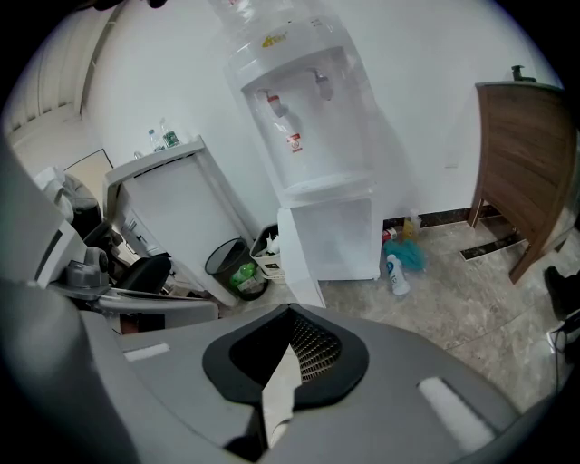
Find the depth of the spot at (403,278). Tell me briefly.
It's 40.3 cm away.
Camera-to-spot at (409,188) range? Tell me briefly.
About 49.9 cm from the camera.
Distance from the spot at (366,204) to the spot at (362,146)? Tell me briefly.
The distance is about 16.5 cm.
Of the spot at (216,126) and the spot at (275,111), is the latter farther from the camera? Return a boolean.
false
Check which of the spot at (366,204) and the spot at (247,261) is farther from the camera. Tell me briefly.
That's the spot at (247,261).
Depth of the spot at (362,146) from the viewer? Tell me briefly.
Depth: 26.9 cm.
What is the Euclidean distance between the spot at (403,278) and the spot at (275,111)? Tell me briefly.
Straight line: 63.6 cm.
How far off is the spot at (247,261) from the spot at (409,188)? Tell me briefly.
Straight line: 81.6 cm.
